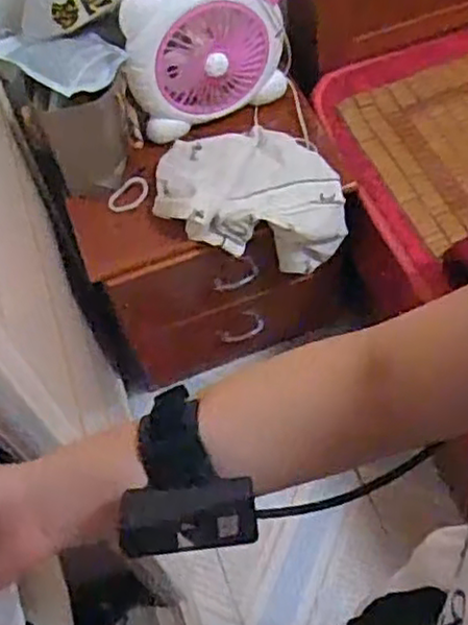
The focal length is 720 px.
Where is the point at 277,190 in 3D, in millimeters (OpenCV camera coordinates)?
(68, -189, 1102)

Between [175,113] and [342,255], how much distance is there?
14.46 inches

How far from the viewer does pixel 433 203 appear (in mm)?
1109

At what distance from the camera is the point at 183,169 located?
1.14 metres

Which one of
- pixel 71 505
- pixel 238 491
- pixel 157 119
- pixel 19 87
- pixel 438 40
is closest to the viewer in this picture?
pixel 238 491

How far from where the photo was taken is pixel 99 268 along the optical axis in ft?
3.67

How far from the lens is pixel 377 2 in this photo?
1334mm

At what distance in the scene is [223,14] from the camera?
3.484 feet

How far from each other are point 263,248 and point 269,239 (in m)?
0.04

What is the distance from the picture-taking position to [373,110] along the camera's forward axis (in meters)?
1.21

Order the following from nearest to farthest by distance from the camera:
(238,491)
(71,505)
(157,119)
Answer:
(238,491), (71,505), (157,119)

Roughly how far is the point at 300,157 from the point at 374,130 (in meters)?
0.14

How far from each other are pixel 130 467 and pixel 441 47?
1.17 meters

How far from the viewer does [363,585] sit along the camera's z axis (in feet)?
4.27

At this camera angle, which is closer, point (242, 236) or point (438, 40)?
point (242, 236)

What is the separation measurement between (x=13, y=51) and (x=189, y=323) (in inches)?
21.85

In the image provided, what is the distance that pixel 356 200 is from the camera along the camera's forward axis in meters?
1.14

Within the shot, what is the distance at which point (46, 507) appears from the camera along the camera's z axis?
0.42m

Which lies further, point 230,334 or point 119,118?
point 230,334

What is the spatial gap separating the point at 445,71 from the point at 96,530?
1100mm

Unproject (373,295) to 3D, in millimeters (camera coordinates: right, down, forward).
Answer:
(264, -32, 1350)

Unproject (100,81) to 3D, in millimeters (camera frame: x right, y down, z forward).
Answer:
(-204, -352, 1085)

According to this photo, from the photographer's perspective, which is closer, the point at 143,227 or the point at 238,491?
the point at 238,491
